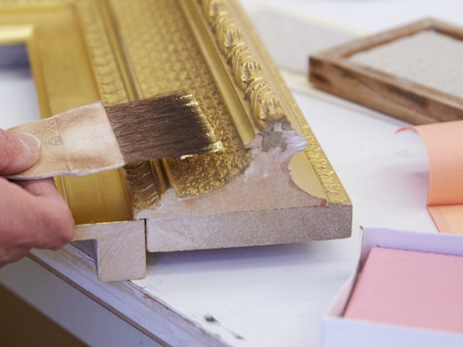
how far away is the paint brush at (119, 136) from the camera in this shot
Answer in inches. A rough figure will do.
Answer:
24 in
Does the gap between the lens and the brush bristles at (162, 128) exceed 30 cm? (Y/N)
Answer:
Y
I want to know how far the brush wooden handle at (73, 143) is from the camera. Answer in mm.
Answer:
623 mm
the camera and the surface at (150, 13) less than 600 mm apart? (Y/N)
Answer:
N
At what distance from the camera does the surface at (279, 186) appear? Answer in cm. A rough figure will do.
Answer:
61 cm
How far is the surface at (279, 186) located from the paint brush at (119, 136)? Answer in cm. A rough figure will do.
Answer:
9 cm
